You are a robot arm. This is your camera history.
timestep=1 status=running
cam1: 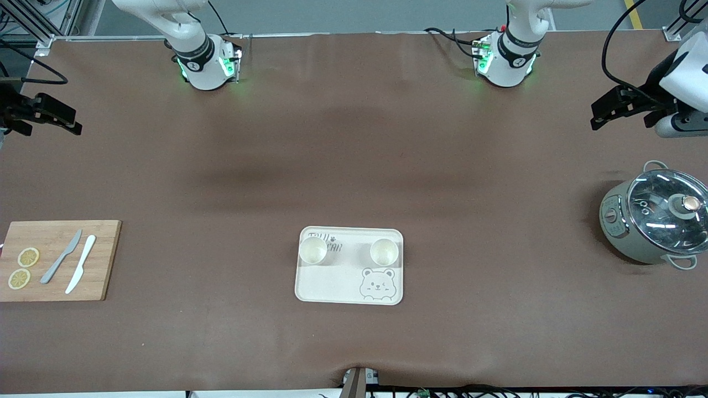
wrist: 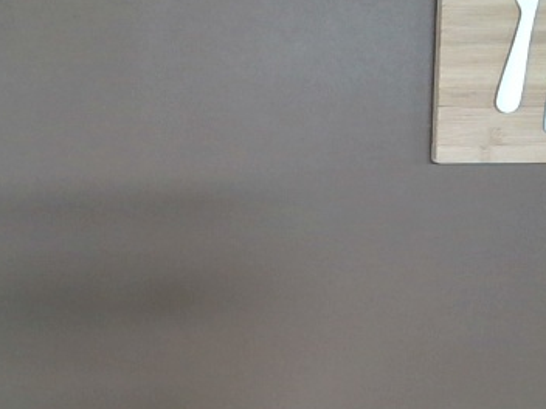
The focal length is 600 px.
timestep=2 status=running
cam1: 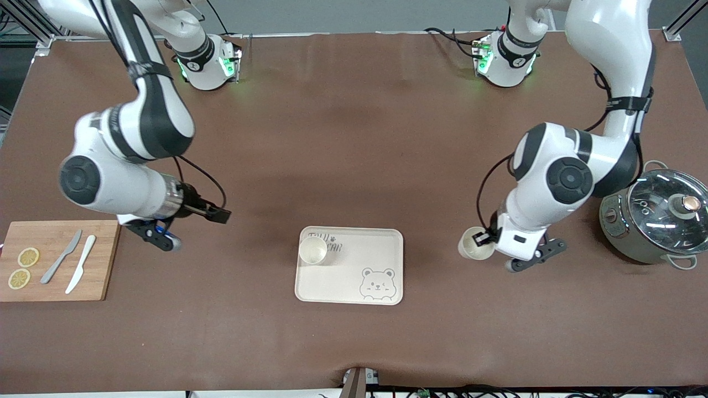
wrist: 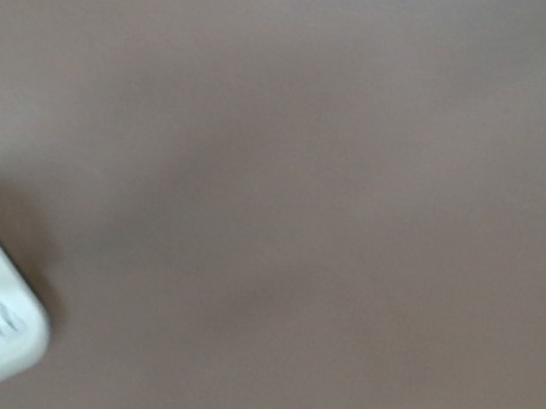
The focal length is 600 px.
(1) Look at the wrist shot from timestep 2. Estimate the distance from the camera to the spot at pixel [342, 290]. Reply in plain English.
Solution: The spot at pixel [342, 290] appears at a camera distance of 37.9 cm.
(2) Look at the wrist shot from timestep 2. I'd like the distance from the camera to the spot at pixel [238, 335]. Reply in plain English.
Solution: The depth of the spot at pixel [238, 335] is 39.1 cm.
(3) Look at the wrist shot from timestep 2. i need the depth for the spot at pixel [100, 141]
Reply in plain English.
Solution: From where the picture was taken, the spot at pixel [100, 141] is about 35.3 cm away.
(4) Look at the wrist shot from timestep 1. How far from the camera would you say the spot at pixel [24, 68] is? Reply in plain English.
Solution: The spot at pixel [24, 68] appears at a camera distance of 58.8 cm.
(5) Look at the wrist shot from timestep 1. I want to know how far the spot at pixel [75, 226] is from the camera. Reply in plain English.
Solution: Looking through the camera, the spot at pixel [75, 226] is about 61.3 cm away.
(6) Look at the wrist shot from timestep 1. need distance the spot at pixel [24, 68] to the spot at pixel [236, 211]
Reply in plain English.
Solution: The Euclidean distance from the spot at pixel [24, 68] to the spot at pixel [236, 211] measures 25.2 cm.
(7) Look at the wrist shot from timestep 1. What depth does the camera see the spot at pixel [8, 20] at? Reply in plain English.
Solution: The z-distance from the camera to the spot at pixel [8, 20] is 58.1 cm.
